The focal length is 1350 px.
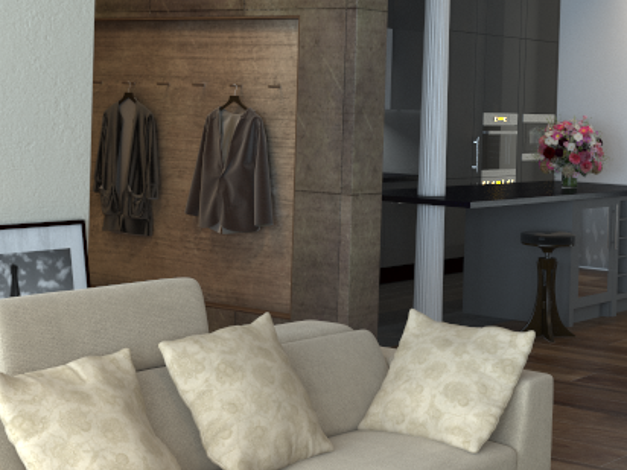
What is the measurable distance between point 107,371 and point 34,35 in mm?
2161

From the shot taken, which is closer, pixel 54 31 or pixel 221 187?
pixel 54 31

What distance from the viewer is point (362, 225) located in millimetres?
7413

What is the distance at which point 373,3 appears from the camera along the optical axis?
7.32 metres

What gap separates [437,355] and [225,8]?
3.68 metres

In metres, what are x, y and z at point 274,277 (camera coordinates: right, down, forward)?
(-0.22, 0.24, 7.85)

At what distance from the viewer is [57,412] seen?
3709mm

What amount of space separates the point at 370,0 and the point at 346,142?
2.57 feet

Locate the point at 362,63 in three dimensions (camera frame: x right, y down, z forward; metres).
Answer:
(0.27, -0.93, 7.29)

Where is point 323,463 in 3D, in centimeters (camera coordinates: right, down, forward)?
(4, 71, 432)

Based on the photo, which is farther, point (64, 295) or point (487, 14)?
point (487, 14)

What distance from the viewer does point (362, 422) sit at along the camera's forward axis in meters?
4.73

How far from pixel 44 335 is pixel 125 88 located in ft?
15.7

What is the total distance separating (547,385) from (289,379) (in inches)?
37.8

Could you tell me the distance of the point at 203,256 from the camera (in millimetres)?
8216

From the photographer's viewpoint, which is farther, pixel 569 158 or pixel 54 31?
pixel 569 158

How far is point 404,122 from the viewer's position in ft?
38.9

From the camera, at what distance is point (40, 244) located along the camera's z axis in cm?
575

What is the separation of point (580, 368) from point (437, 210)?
1.45m

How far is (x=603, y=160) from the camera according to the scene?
9.89 meters

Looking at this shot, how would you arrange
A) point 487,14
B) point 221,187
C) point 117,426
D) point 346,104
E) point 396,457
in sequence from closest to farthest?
point 117,426, point 396,457, point 346,104, point 221,187, point 487,14

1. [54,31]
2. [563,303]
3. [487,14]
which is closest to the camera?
[54,31]

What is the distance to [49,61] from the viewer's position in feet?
18.8
